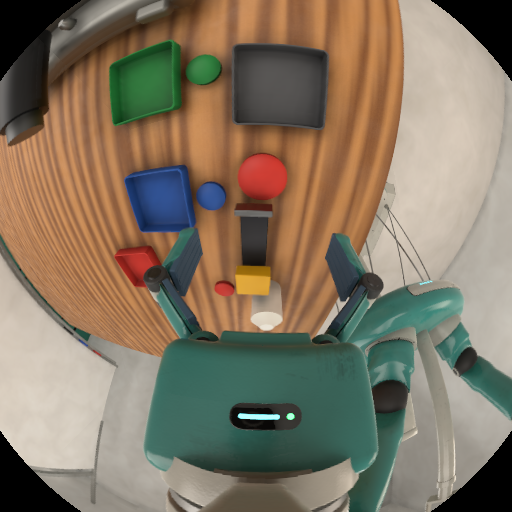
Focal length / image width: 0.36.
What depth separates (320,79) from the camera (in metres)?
0.157

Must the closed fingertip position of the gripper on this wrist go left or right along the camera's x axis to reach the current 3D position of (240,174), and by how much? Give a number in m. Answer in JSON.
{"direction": "left", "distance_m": 0.029}

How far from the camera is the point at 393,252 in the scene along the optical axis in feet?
4.230

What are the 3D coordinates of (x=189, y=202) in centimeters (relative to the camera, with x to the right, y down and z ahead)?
(-10.6, -8.5, 27.7)

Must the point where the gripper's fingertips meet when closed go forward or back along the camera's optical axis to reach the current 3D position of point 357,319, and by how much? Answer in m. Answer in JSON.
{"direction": "back", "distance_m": 0.055}

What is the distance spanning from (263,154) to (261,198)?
0.067 m

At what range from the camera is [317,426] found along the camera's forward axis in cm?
3.3

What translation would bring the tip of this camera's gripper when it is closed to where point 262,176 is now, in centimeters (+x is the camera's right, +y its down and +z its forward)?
(0.2, -10.1, 10.8)

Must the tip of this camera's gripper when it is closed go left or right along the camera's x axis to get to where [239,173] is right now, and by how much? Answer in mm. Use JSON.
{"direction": "left", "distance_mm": 30}

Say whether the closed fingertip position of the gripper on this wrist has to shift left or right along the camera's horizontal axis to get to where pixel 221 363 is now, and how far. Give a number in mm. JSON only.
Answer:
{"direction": "left", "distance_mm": 17}

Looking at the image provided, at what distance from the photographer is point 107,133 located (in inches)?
7.84

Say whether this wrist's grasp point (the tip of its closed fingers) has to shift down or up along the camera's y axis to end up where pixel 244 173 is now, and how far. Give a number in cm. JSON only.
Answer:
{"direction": "up", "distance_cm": 10.6}

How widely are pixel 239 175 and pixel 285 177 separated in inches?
2.58

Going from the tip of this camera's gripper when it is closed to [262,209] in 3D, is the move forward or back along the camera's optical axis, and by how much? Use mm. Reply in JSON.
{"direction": "forward", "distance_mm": 122}

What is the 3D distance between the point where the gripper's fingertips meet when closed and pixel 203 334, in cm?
8.4

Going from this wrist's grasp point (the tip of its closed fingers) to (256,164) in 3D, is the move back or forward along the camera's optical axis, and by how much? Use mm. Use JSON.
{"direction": "forward", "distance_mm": 98}

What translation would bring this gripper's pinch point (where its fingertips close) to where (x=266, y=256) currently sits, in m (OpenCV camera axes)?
(0.014, 0.011, 0.233)

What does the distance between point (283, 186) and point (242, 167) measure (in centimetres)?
6.5

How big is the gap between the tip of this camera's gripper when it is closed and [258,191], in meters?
0.149

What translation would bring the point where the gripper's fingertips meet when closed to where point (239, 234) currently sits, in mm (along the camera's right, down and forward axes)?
(-37, -29, 201)
